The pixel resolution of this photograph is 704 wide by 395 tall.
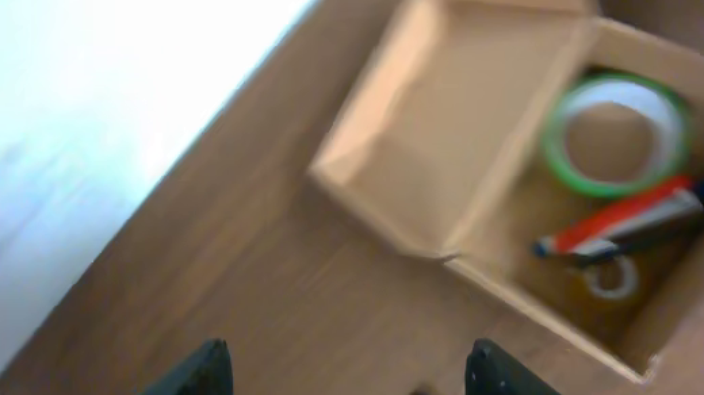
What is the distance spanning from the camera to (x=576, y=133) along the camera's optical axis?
14.82 inches

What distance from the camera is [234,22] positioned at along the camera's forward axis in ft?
1.487

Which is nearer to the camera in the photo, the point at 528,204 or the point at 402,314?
the point at 528,204

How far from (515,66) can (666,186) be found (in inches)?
5.57

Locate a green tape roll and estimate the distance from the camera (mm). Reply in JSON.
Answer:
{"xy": [615, 133], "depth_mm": 365}

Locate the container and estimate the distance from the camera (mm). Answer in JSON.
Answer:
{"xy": [463, 108], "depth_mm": 339}

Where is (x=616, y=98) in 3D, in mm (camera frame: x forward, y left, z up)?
(361, -219, 82)

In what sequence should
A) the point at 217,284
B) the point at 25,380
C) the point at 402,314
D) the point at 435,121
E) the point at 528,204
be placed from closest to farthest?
the point at 435,121
the point at 528,204
the point at 402,314
the point at 217,284
the point at 25,380

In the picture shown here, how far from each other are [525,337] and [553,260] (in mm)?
70

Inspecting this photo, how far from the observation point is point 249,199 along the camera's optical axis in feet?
1.642

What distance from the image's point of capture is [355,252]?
44.3 cm

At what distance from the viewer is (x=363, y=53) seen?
0.469m

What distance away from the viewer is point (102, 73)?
40.1 cm

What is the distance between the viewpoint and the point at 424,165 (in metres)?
0.341

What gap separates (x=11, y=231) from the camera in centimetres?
46.5

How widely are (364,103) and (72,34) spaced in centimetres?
24.7

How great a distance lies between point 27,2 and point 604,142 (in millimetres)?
463

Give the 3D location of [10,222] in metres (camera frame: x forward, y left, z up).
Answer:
(0.453, 0.355, -0.026)

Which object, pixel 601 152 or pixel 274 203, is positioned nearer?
pixel 601 152
